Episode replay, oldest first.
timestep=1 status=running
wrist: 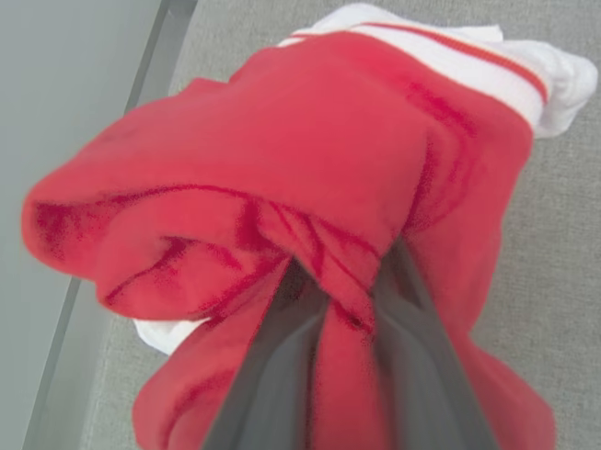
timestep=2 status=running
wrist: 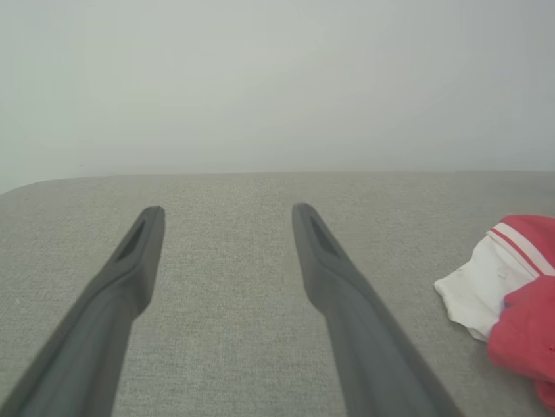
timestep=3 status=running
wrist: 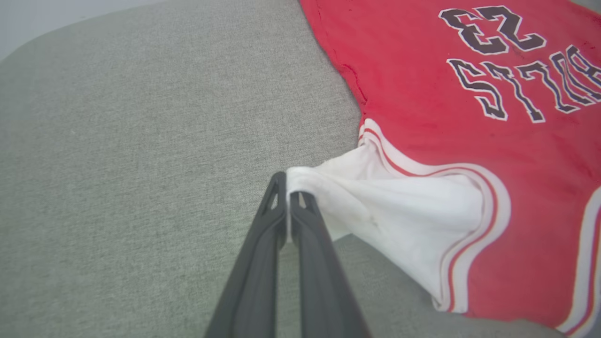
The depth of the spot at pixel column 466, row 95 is 183 millimetres.
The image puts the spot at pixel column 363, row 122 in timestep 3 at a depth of 169 millimetres.
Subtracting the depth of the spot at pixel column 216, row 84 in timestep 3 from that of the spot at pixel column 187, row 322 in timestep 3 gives -80 millimetres.
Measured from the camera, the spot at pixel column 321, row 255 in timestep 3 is 65 millimetres away.
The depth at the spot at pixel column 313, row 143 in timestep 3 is 168 millimetres.
